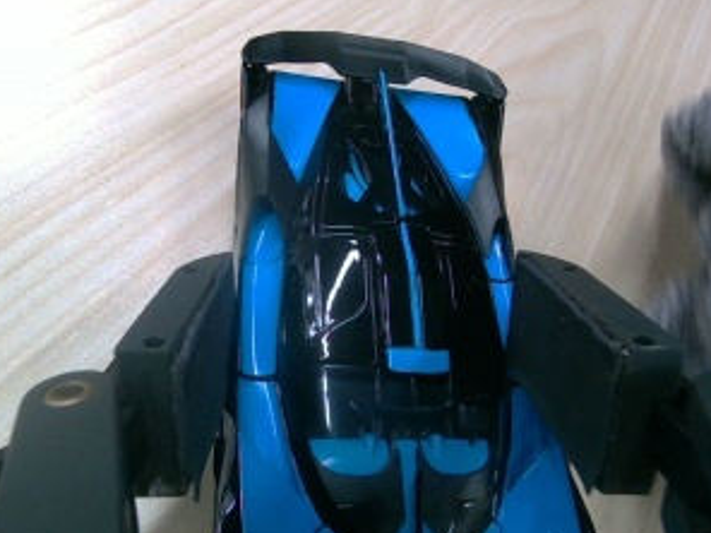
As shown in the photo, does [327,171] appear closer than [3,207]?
Yes

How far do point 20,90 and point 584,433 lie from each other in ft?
0.53

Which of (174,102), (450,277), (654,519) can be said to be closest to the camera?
(450,277)

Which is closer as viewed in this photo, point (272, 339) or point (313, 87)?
point (272, 339)

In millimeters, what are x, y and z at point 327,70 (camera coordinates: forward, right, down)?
(120, -7, -45)

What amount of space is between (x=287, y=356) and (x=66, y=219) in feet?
0.26

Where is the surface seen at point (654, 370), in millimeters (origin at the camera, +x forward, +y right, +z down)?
(66, 36, 13)

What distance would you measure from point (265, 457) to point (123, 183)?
0.09 m

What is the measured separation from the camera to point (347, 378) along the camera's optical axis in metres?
0.08

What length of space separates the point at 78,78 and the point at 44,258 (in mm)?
62

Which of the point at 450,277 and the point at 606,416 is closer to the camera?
the point at 606,416

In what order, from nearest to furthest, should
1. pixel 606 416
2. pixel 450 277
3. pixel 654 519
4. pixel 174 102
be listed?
pixel 606 416 → pixel 450 277 → pixel 654 519 → pixel 174 102

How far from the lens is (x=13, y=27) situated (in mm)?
154

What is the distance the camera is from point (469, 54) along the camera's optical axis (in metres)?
0.20

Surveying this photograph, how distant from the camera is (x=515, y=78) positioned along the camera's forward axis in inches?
7.72

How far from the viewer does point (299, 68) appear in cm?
11.8

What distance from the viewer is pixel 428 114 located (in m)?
0.12

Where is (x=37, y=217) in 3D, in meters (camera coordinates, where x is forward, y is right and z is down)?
(0.125, -0.080, -0.012)

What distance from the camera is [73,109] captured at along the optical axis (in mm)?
144

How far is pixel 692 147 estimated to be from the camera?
0.414ft

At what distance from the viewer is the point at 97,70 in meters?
0.15

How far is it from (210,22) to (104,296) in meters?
0.11

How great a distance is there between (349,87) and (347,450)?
77 millimetres
